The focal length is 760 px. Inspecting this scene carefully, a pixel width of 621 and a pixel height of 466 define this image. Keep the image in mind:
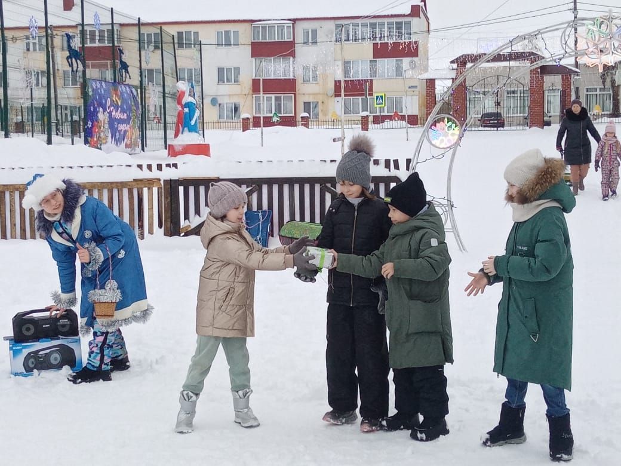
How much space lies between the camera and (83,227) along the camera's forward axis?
18.7 feet

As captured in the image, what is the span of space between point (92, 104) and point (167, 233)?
1201 centimetres

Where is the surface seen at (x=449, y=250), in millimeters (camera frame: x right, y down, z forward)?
(1982, 242, 10812)

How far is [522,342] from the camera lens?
4.21 meters

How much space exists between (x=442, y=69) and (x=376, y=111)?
10094 mm

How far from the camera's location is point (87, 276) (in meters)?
5.74

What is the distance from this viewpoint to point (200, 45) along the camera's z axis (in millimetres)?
30672

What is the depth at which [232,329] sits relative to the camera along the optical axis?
4.70m

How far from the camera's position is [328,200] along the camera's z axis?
38.0 feet

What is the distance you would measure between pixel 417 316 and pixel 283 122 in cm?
4529

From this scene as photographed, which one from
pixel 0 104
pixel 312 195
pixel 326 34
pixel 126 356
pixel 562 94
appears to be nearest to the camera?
pixel 126 356

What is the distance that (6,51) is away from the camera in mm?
18875

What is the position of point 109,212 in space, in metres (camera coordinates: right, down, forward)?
(-1.54, -0.16, 5.83)

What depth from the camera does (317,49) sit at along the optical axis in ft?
161

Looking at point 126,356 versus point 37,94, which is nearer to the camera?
point 126,356

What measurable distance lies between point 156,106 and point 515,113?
2411 centimetres

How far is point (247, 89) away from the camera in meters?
50.1

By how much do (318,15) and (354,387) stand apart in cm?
4746

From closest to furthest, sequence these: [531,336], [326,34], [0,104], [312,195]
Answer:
[531,336]
[312,195]
[0,104]
[326,34]

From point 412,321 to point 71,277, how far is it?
9.30 feet

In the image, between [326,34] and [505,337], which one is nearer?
[505,337]

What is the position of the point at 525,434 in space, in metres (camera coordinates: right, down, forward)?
(1.29, 1.21, 4.57)

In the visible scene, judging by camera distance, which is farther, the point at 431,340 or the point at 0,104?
the point at 0,104
